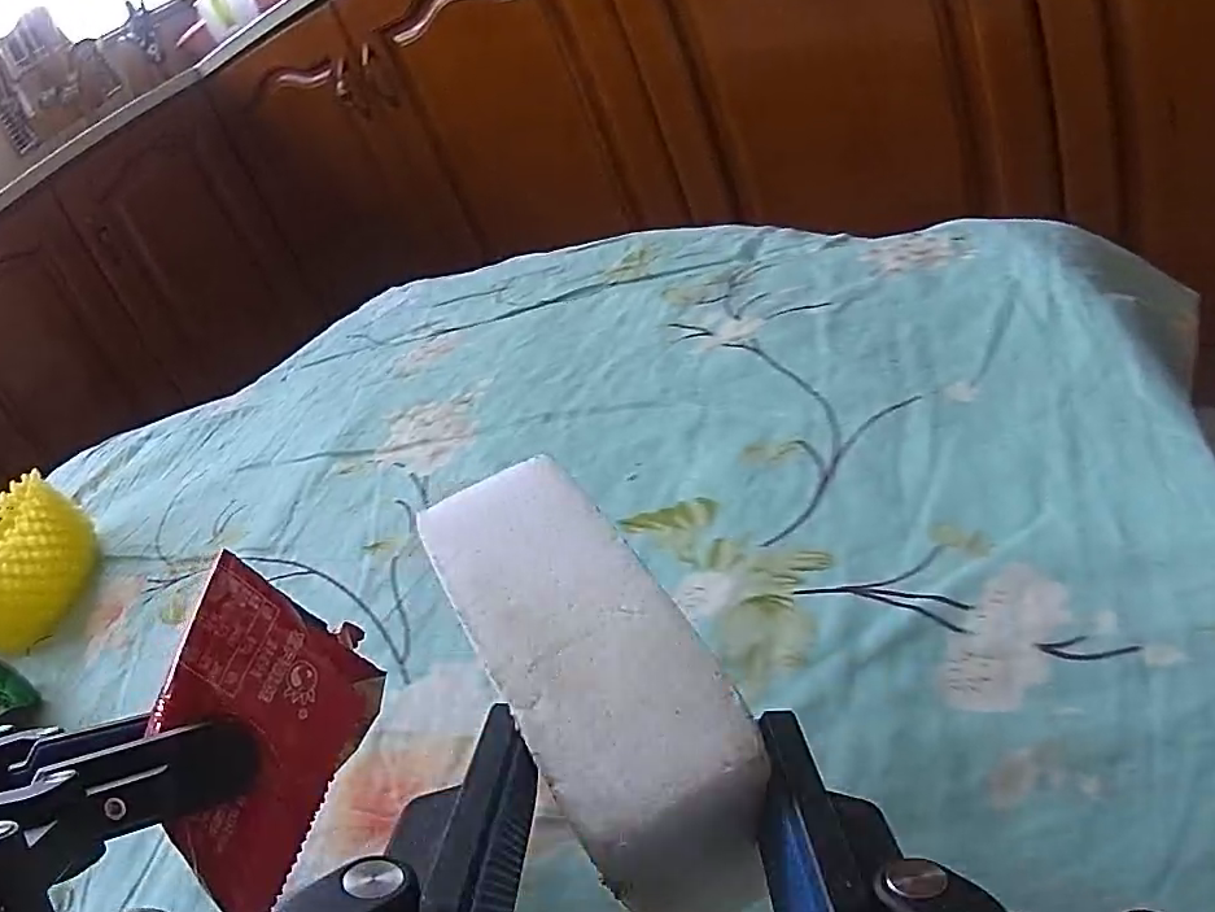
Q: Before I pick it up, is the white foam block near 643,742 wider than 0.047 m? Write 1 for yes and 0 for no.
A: 0
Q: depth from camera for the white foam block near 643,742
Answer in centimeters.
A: 10.0
